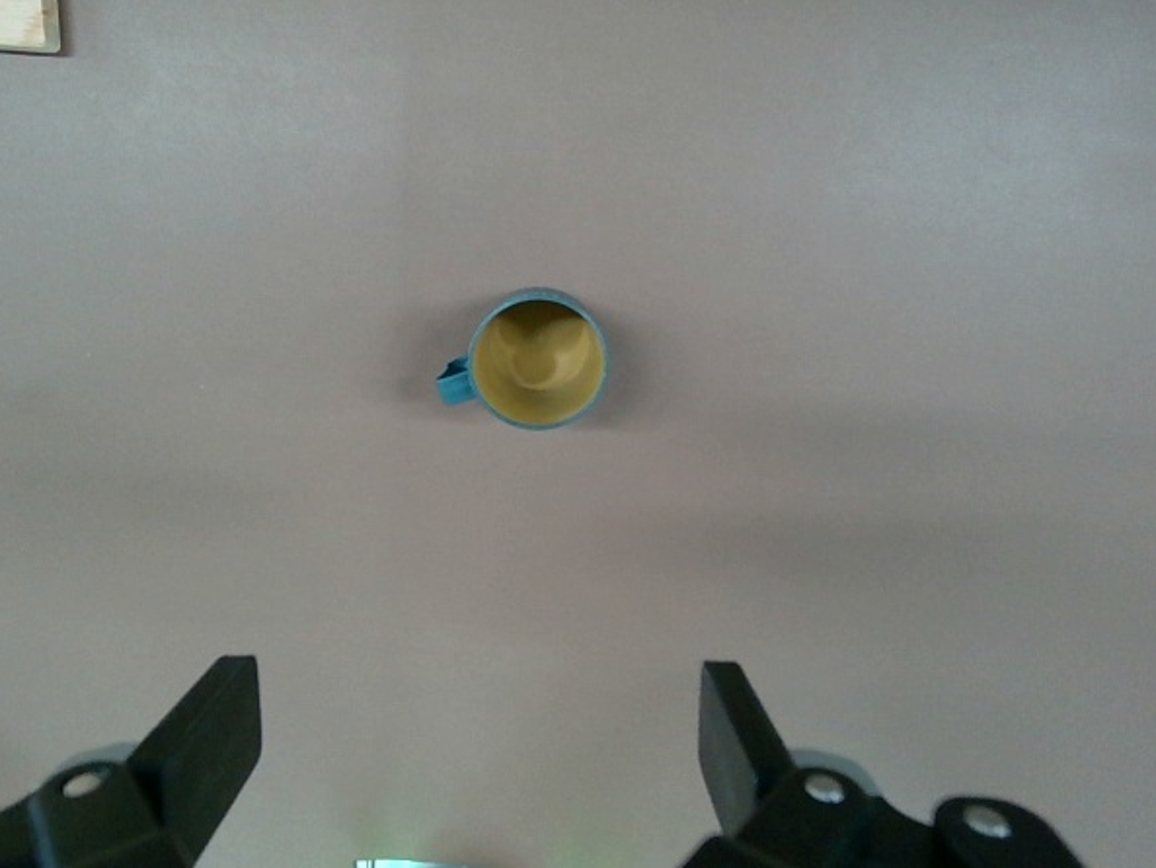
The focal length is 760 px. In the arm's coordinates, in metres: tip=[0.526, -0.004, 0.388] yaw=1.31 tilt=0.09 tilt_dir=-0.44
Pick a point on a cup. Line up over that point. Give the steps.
Cup: at (535, 365)
Where the gripper would land: (525, 375)
Error right in the picture ≈ 0.007 m
Error up in the picture ≈ 0.006 m
Picture right, in the arm's axes = (cos(yaw), sin(yaw)) = (cos(1.31), sin(1.31)) = (0.258, 0.966)
Picture up, in the arm's axes = (-sin(yaw), cos(yaw)) = (-0.966, 0.258)
Move = error right × picture right + error up × picture up = 0.007 × (0.258, 0.966) + 0.006 × (-0.966, 0.258) = (-0.004, 0.008) m
Target = tip + move = (0.526, -0.004) + (-0.004, 0.008) = (0.522, 0.004) m
Distance to move = √((-0.004)² + 0.008²) = 0.009 m
Already lined up (within 0.02 m)? 0.009 < 0.02, so yes
